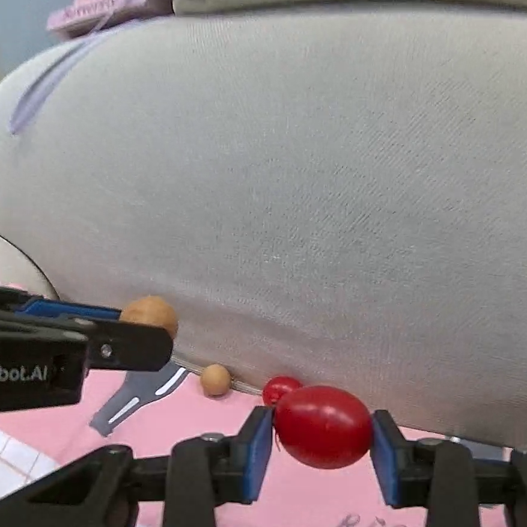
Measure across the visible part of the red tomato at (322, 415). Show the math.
Actual size ≈ 2.6 cm
Edge pixels: (322, 386), (322, 469)
Apparent size = 469 − 386 = 83 px
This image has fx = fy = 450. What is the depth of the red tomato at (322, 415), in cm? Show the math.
Distance from the camera = focal length × actual size / apparent size = 450 × 2.6 / 83 = 14.1 cm
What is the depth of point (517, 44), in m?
0.21
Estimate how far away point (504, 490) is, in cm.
8.7
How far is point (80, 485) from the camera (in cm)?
7.4
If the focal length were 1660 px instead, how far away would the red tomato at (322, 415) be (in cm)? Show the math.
Distance from the camera = focal length × actual size / apparent size = 1660 × 2.6 / 83 = 52.0 cm
